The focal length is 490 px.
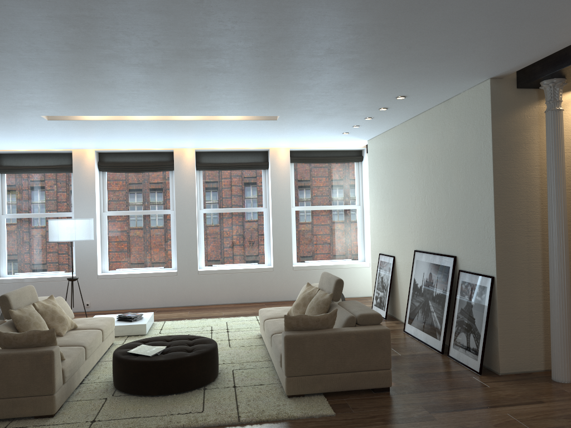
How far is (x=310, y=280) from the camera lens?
9.79 m

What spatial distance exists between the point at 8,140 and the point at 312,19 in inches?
253

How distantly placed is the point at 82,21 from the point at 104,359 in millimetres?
4023

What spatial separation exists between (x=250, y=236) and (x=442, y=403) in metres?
6.17

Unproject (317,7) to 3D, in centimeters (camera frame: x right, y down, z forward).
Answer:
(21, -133, 319)

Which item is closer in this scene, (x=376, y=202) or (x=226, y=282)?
(x=376, y=202)

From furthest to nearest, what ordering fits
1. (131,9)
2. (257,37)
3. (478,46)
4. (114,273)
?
1. (114,273)
2. (478,46)
3. (257,37)
4. (131,9)

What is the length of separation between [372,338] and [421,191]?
2.81 metres

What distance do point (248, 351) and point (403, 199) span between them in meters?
3.18

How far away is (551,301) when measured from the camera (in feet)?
15.7

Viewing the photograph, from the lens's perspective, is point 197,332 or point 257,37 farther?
point 197,332

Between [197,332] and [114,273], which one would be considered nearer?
[197,332]

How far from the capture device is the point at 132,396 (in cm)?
460

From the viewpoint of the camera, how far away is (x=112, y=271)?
9562mm

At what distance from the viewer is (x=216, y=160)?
983cm

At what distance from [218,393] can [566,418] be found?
2934 mm

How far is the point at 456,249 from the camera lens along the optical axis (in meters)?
5.79

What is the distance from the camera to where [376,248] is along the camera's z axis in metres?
8.66

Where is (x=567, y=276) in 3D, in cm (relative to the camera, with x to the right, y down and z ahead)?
(268, 59, 471)

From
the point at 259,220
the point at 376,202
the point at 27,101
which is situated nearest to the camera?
the point at 27,101

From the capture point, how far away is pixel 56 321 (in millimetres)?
5554

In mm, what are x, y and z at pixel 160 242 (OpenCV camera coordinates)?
(-2446, 553, 9704)

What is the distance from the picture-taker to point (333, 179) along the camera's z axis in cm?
1026
